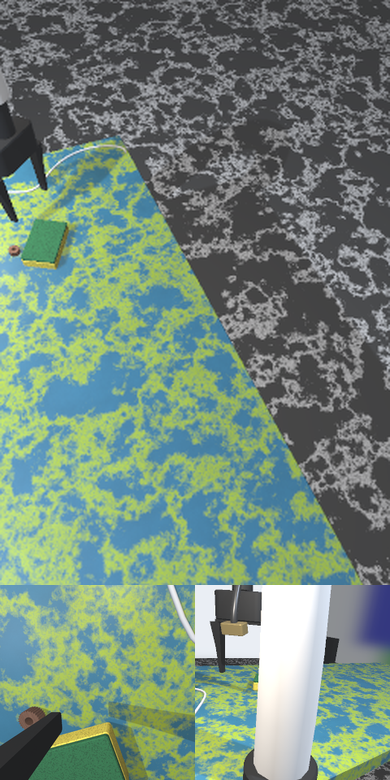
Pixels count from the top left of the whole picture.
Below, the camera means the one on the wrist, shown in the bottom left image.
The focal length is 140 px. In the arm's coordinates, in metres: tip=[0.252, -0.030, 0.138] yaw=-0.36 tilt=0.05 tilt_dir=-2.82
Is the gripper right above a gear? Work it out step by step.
Gear: pixel (31, 714)
Spot straight below the gripper: (128, 701)
Gap right in the picture: about -0.100 m
Gap up in the picture: about -0.011 m
Picture right, in the arm's axes = (cos(yaw), sin(yaw)) = (cos(-0.36), sin(-0.36)) = (0.936, -0.352)
Picture up, in the arm's axes = (-sin(yaw), cos(yaw)) = (0.352, 0.936)
Move = gap right * picture right + gap up * picture up = -0.100 * (0.936, -0.352) + (-0.011) * (0.352, 0.936) = (-0.097, 0.025) m
New position = tip + move = (0.252, -0.030) + (-0.097, 0.025) = (0.155, -0.005) m
Distance to move = sqrt((-0.097)^2 + 0.025^2) = 0.100 m
Lined up (within 0.02 m)? 0.100 >= 0.02, so no
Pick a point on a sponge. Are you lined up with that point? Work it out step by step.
Sponge: pixel (83, 757)
Spot straight below the gripper: (128, 701)
Gap right in the picture: about -0.042 m
Gap up in the picture: about -0.046 m
Picture right, in the arm's axes = (cos(yaw), sin(yaw)) = (cos(-0.36), sin(-0.36)) = (0.936, -0.352)
Picture up, in the arm's axes = (-sin(yaw), cos(yaw)) = (0.352, 0.936)
Move = gap right * picture right + gap up * picture up = -0.042 * (0.936, -0.352) + (-0.046) * (0.352, 0.936) = (-0.056, -0.028) m
New position = tip + move = (0.252, -0.030) + (-0.056, -0.028) = (0.196, -0.058) m
Distance to move = sqrt((-0.056)^2 + (-0.028)^2) = 0.063 m
Lined up (within 0.02 m)? 0.063 >= 0.02, so no
